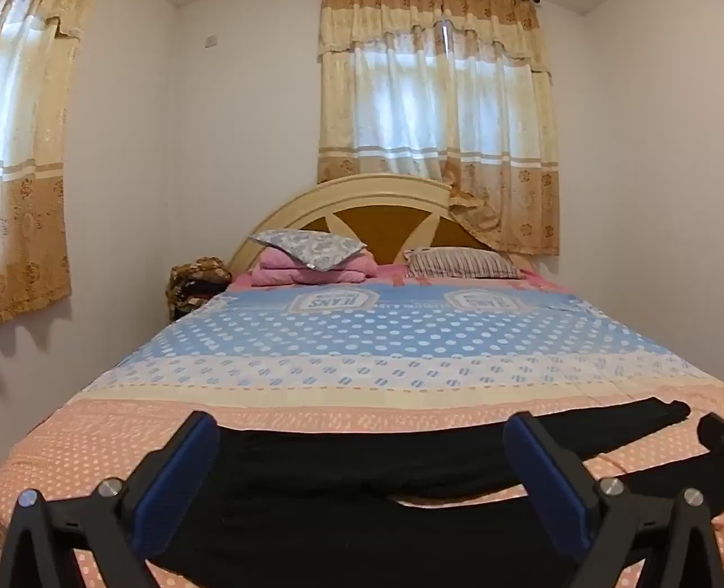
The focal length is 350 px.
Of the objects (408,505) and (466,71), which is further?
(466,71)

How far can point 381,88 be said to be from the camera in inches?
72.08

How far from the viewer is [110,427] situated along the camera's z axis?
46.3 centimetres

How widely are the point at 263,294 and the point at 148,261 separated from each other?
3.317 feet

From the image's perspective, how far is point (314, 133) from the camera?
6.262 ft

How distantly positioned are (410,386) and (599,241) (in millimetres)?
2108

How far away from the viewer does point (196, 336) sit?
3.060 ft

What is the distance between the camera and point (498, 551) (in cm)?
25.9

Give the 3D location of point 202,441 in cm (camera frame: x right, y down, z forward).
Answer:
(-5.2, 4.7, 9.5)

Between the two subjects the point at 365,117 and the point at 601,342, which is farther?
the point at 365,117

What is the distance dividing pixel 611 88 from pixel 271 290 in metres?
2.69

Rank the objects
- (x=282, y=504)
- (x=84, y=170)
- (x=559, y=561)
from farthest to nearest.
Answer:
(x=84, y=170), (x=282, y=504), (x=559, y=561)

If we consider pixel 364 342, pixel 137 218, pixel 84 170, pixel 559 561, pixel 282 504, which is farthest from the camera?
pixel 137 218

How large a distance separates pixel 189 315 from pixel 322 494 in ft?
3.34

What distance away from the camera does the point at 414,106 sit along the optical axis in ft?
6.11

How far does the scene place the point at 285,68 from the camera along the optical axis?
70.82 inches

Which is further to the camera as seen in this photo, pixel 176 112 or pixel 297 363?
pixel 176 112

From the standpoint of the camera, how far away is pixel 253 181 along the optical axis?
196.1 centimetres

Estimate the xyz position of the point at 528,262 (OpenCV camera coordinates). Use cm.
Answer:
(105.6, -21.1, 199.6)

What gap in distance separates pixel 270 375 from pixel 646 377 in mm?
888

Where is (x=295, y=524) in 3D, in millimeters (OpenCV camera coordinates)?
(-74, 254, 313)

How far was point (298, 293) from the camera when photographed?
1.41 m

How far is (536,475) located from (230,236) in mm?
2166
